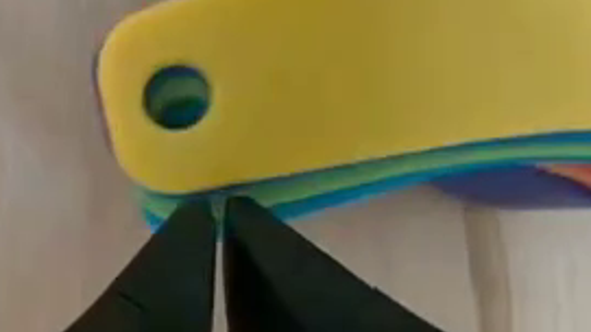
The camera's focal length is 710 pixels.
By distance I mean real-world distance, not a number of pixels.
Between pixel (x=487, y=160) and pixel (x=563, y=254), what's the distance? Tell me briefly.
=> ~9.0 cm
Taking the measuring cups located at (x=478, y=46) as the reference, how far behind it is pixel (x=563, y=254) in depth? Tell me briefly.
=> by 8.1 cm
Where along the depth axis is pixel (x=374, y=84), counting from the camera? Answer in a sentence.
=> The camera is 11.0 cm from pixel (x=374, y=84).
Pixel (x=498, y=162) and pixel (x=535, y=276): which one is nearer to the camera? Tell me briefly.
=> Pixel (x=498, y=162), it seems.
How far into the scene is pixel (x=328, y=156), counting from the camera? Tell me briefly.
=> Roughly 11.0 cm from the viewpoint.
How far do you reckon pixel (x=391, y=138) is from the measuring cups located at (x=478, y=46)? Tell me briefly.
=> Just about 1.9 cm.
